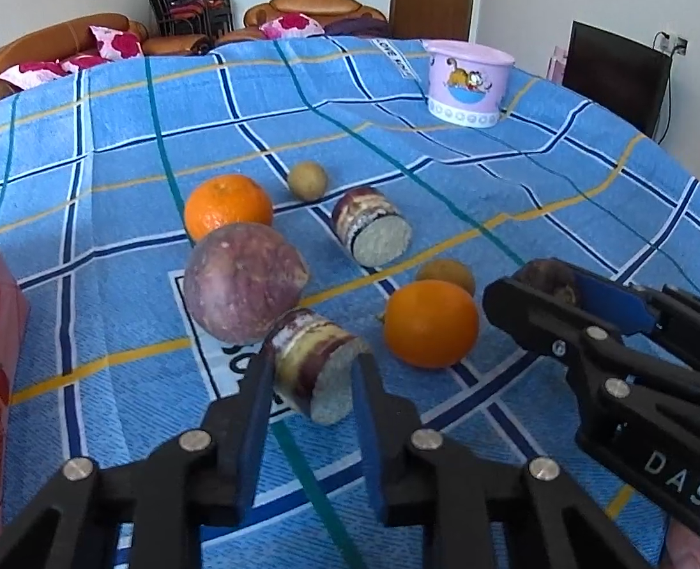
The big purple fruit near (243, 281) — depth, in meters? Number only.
0.133
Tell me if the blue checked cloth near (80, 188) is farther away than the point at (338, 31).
no
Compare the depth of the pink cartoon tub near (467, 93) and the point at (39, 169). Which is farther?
pink cartoon tub near (467, 93)
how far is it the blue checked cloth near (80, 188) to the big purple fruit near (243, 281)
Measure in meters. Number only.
0.200
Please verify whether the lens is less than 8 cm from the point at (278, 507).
no
